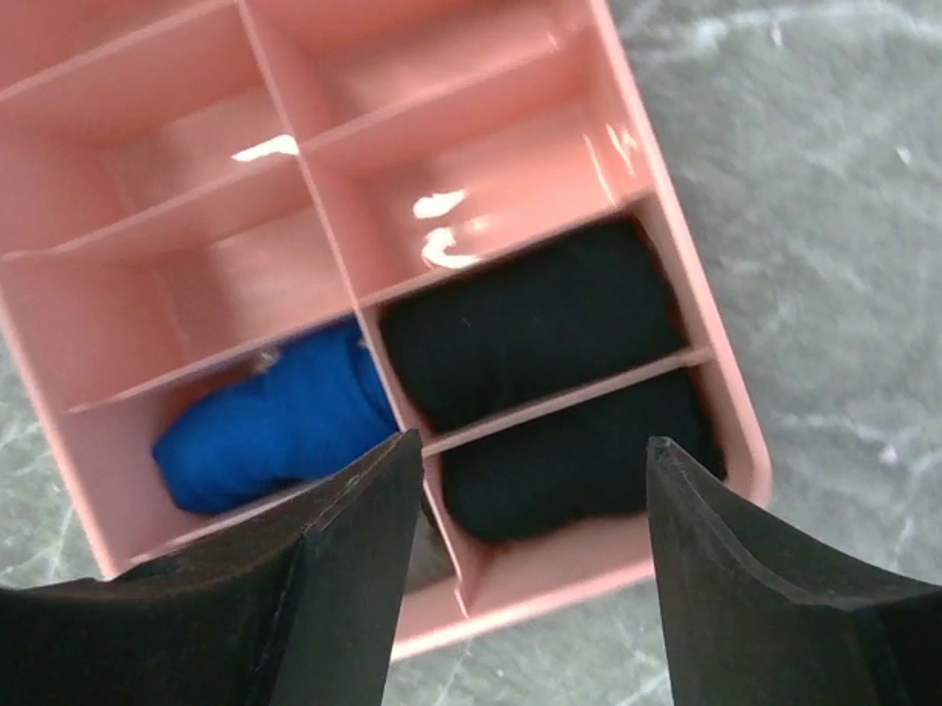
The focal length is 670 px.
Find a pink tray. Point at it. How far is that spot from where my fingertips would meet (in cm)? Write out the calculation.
Where the fingertips would meet: pixel (530, 448), depth ≈ 14.9 cm
Pink tray: pixel (311, 172), depth ≈ 24.1 cm
Ahead = object depth - fingertip depth = 24.1 - 14.9 = 9.2 cm
Right of the fingertips ≈ -8.3 cm
Down from the fingertips ≈ -8.9 cm
Straight-line distance = √(ahead² + right² + down²) = √(9.2² + (-8.3)² + (-8.9)²) = 15.3 cm
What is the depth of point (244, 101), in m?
0.306
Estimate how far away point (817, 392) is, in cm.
30.2
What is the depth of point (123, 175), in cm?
31.1
